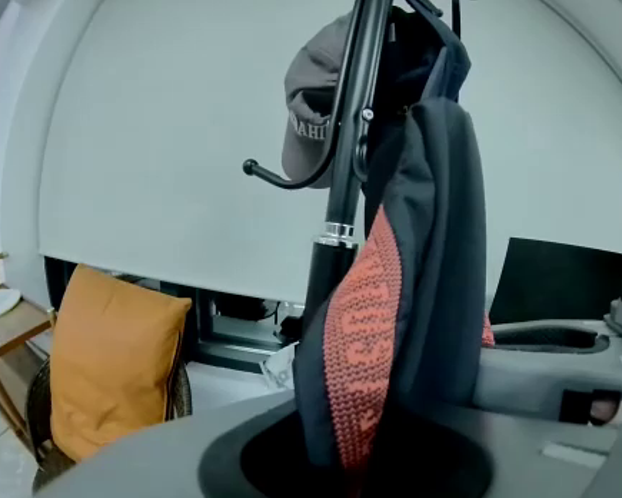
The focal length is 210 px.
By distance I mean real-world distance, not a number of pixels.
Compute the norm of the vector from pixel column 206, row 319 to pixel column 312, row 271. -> 0.876 m
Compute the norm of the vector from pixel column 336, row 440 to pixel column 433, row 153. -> 0.143 m
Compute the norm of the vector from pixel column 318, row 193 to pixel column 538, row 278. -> 0.561 m
